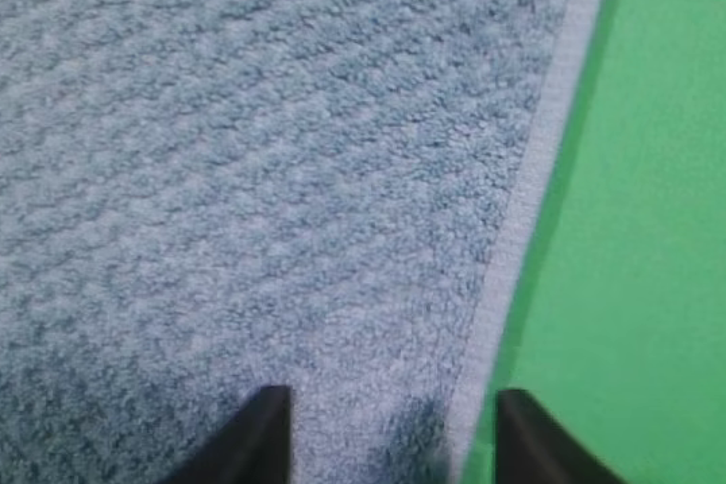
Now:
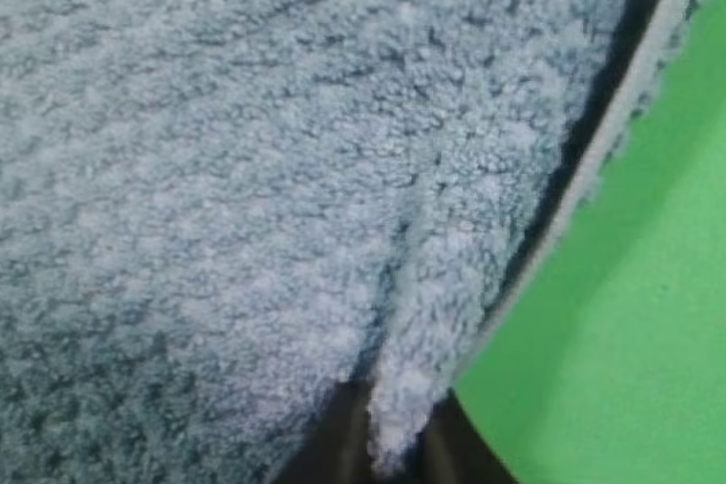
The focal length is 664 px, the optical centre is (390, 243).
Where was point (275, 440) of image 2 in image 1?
on the gripper
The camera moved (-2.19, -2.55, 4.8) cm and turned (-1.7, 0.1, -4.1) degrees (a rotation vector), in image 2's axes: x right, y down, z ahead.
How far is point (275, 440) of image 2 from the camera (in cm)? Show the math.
In image 1: it moves with the camera, so can't triangulate
Depth ≈ 9.5 cm
